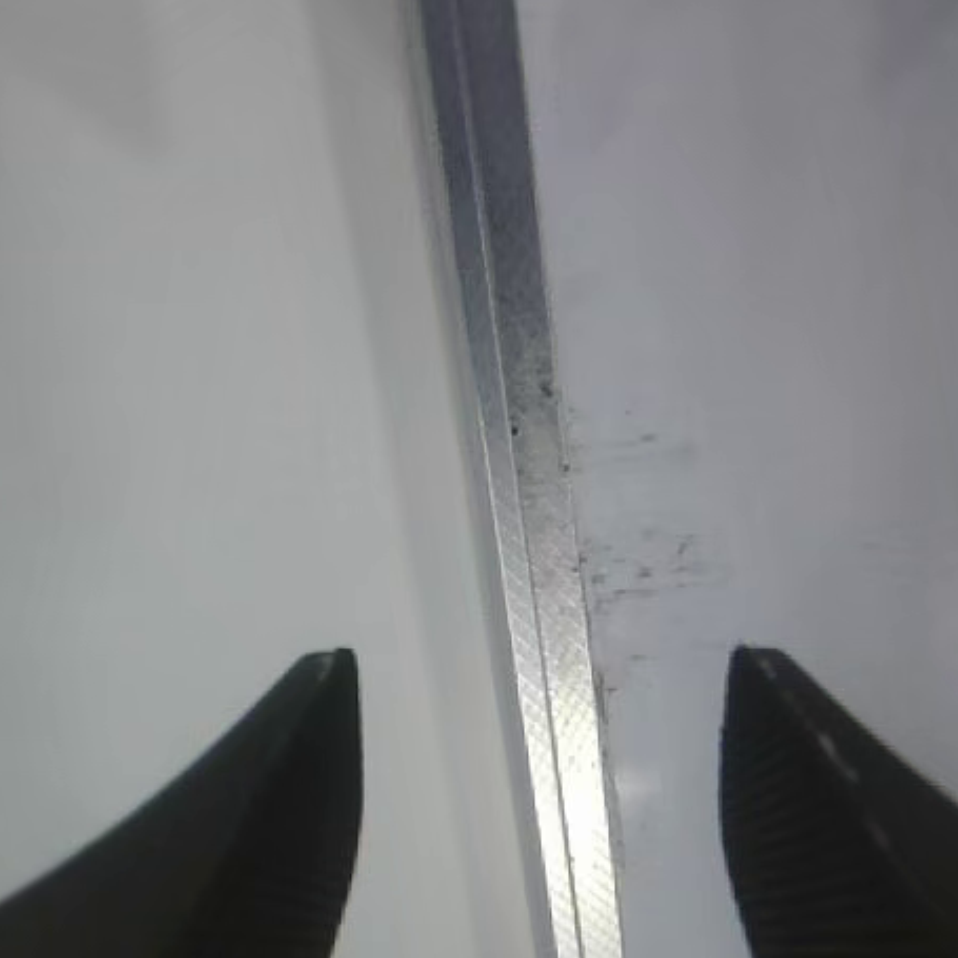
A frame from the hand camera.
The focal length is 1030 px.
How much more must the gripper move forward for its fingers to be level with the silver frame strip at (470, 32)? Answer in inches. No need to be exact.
3
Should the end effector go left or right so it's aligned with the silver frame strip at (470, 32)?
left
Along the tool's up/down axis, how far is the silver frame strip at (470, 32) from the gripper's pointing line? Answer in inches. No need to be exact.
up by 3
